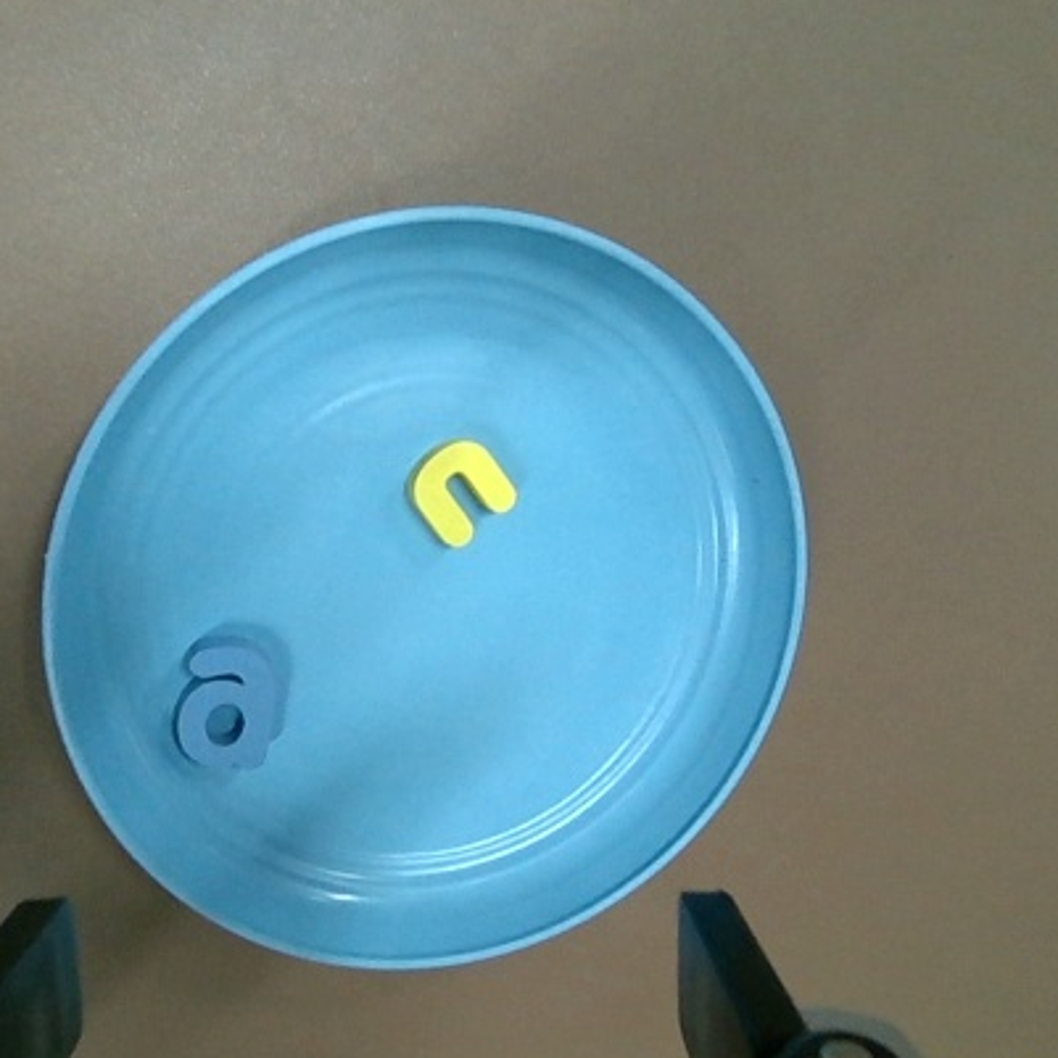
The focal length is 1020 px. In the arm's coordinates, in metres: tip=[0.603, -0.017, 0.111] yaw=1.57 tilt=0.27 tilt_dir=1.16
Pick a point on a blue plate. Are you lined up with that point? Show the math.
Blue plate: at (655, 771)
Going straight down, the gripper lands at: (301, 675)
Error right in the image ≈ 0.100 m
Error up in the image ≈ -0.037 m
Image right, in the arm's axes = (cos(yaw), sin(yaw)) = (cos(1.57), sin(1.57)) = (0.001, 1.000)
Image up, in the arm's axes = (-sin(yaw), cos(yaw)) = (-1.000, 0.001)
Move = error right × image right + error up × image up = 0.100 × (0.001, 1.000) + (-0.037) × (-1.000, 0.001) = (0.037, 0.100) m
Goal = tip + move = (0.603, -0.017) + (0.037, 0.100) = (0.640, 0.083) m
Distance to move = √(0.037² + 0.100²) = 0.107 m
Lined up (within 0.02 m)? 0.107 ≥ 0.02, so no
